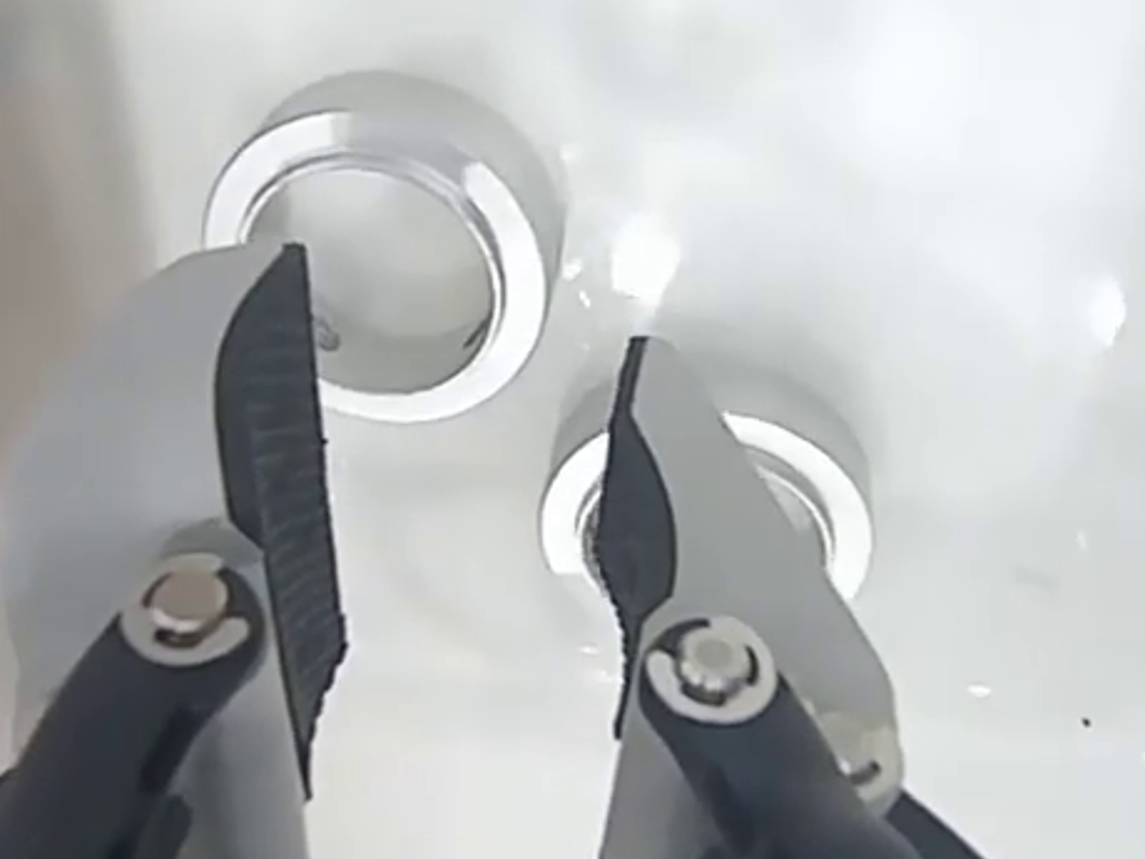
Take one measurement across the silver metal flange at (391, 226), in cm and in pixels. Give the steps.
Physical span ≈ 4.9 cm
Edge pixels: (293, 98), (510, 381)
Span in the image = √((510 − 293)² + (381 − 98)²) = 357 px
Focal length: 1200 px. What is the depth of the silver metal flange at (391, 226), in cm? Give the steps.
Depth = focal length × physical span / span in the image = 1200 × 4.9 / 357 = 16.5 cm
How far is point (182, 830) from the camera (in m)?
0.081
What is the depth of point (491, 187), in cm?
15.8
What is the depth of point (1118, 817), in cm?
20.9
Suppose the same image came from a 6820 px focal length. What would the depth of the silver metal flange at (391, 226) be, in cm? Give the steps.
Depth = focal length × physical span / span in the image = 6820 × 4.9 / 357 = 93.6 cm
